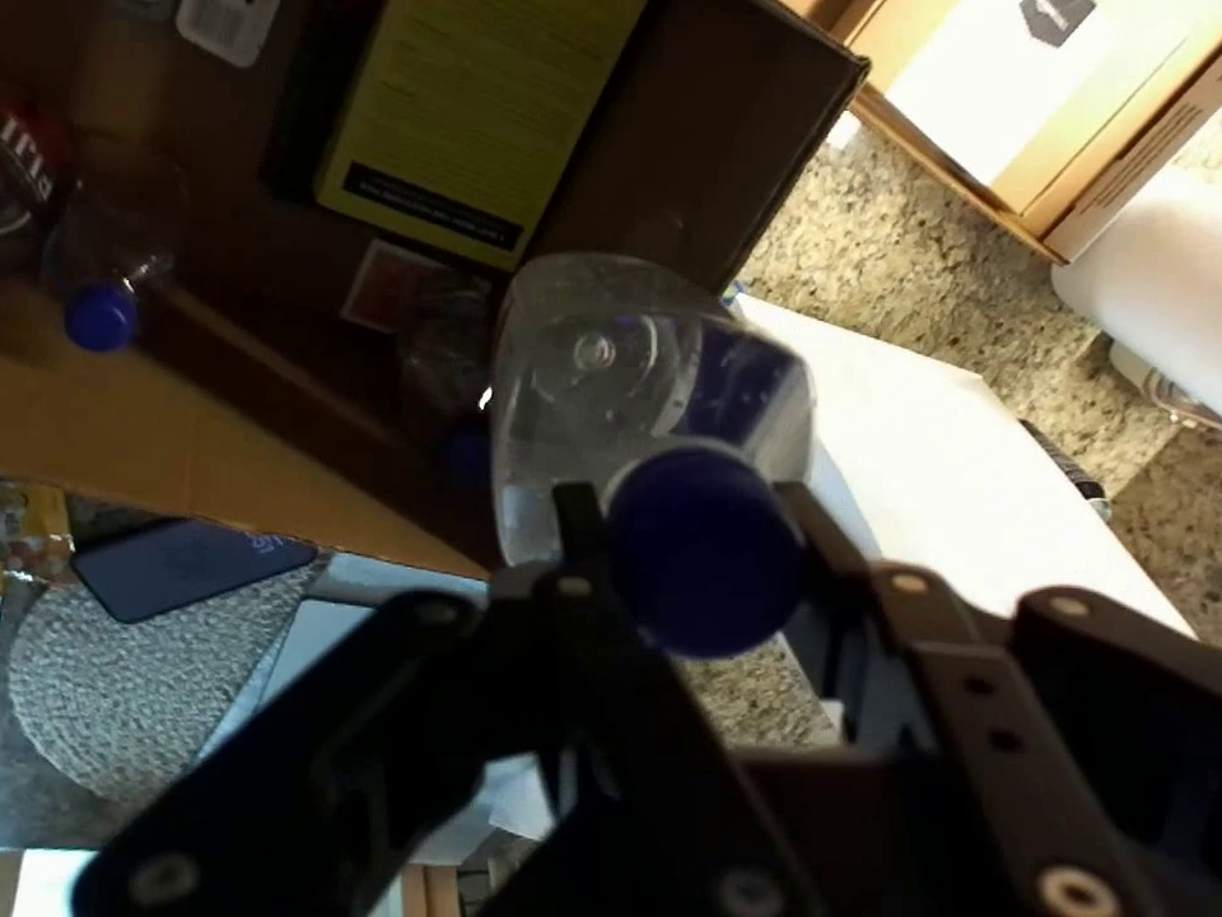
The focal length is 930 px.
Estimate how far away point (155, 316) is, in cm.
55.4
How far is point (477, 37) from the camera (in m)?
0.54
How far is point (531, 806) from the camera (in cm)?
85.3
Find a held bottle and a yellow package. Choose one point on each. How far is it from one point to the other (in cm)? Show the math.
Held bottle: at (592, 369), depth ≈ 19.4 cm
Yellow package: at (476, 115), depth ≈ 57.0 cm
Gap across the image ≈ 19.7 cm
Depth gap = 57.0 − 19.4 = 37.6 cm
Distance = √(gap across the image² + depth gap²) = √(19.7² + 37.6²) = 42.4 cm
